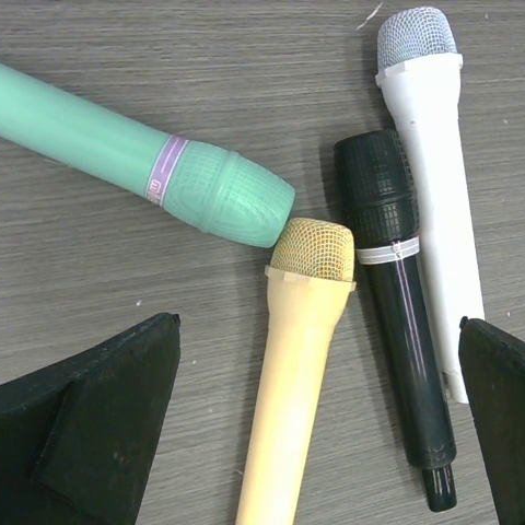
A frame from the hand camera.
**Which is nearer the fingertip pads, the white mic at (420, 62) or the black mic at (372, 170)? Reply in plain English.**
I'd say the black mic.

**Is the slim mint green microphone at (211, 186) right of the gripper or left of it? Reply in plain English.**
For the slim mint green microphone at (211, 186), it's left.

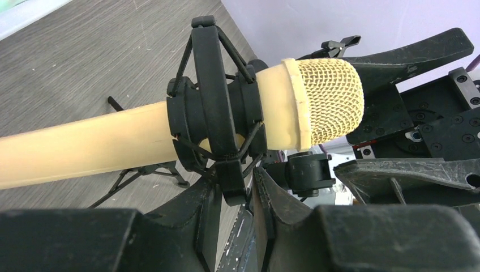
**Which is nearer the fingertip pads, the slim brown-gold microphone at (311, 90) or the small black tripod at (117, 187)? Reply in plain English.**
I'd say the slim brown-gold microphone.

